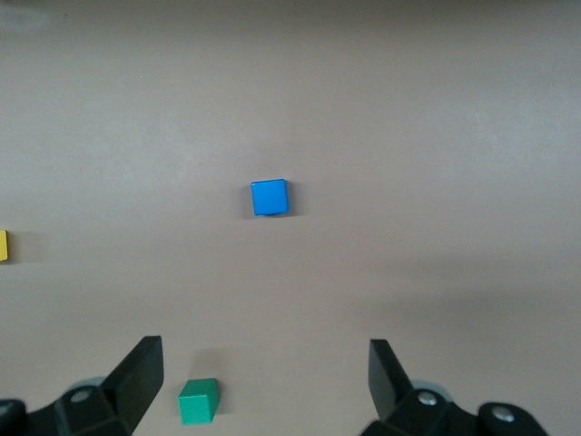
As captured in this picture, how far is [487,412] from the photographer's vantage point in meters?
0.097

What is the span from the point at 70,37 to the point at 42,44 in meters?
0.047

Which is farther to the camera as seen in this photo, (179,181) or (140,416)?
(179,181)

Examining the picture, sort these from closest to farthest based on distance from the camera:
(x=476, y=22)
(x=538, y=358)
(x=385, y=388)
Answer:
(x=385, y=388) < (x=476, y=22) < (x=538, y=358)

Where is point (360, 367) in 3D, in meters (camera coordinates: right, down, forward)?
(0.113, 0.245, 0.579)

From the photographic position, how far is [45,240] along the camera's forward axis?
58.1 cm

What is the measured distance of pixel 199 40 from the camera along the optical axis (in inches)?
21.53

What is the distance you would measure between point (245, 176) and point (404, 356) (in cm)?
39.2

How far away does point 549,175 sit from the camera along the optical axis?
0.544 meters

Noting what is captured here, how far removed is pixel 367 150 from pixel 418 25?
0.667 feet

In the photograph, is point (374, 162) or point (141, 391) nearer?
point (141, 391)

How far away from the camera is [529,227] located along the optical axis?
55.2cm

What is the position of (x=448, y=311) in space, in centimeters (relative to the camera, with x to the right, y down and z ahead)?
(25.2, 14.9, 56.7)

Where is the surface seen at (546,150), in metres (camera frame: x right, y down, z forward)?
(0.396, -0.108, 0.541)

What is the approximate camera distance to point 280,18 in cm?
54.0

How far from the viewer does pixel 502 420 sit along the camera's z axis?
0.093 meters

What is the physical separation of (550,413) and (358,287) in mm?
382

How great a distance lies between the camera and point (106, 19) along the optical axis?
0.549 m

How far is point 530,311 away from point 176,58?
2.282 ft

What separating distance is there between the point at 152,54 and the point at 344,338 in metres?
0.550

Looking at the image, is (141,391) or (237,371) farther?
(237,371)

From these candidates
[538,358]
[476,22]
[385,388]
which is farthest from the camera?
[538,358]

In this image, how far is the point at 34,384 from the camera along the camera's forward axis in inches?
23.69
